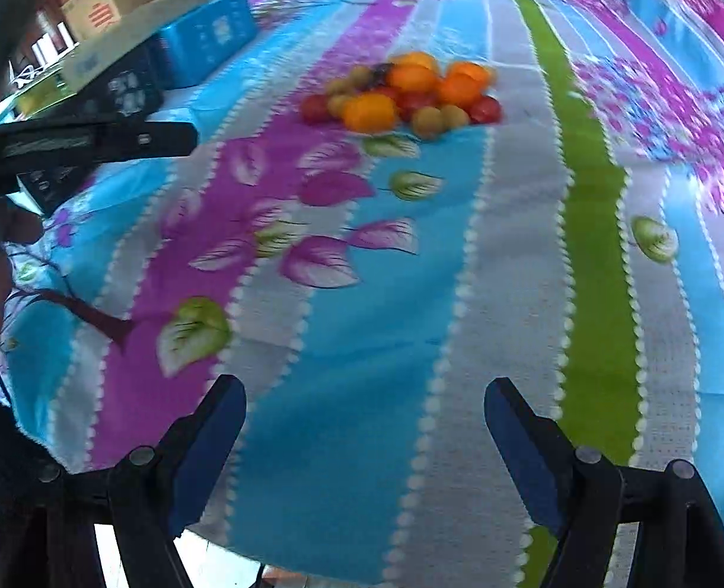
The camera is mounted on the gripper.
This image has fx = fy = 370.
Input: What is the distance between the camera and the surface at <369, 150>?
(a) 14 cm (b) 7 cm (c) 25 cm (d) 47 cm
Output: c
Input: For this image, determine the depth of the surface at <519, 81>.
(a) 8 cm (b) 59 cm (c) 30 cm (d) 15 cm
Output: c
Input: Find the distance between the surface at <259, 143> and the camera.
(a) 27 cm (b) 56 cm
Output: a
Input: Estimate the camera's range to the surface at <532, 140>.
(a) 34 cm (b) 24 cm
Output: b
